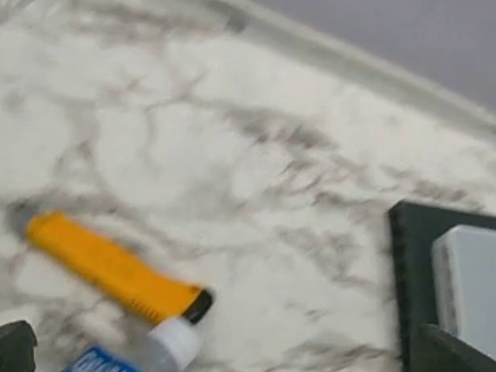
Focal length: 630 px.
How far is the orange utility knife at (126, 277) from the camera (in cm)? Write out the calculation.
Real span: about 14.3 cm
Endpoints: (10, 216), (202, 318)
Apparent span = sqrt((202 - 10)^2 + (318 - 216)^2) = 217 px
Distance = focal length * real span / apparent span = 630 * 14.3 / 217 = 41.5 cm
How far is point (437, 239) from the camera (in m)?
0.487
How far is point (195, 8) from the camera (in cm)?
53.5
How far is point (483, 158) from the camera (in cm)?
57.5
